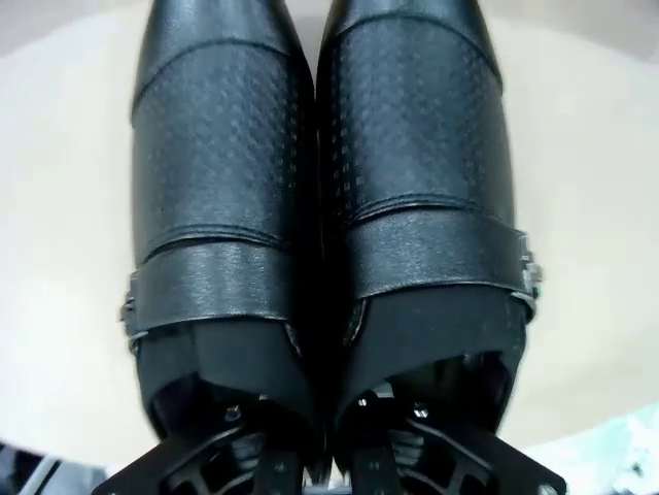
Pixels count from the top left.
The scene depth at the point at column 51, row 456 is 0.24 metres.
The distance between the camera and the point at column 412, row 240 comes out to 0.10 metres.
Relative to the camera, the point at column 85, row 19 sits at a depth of 0.16 metres.
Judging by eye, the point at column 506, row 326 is 0.10 metres from the camera.
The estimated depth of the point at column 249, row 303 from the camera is 0.10 metres.
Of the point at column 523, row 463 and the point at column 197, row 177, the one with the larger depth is the point at column 197, row 177.
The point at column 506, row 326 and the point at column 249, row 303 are 0.07 metres apart.
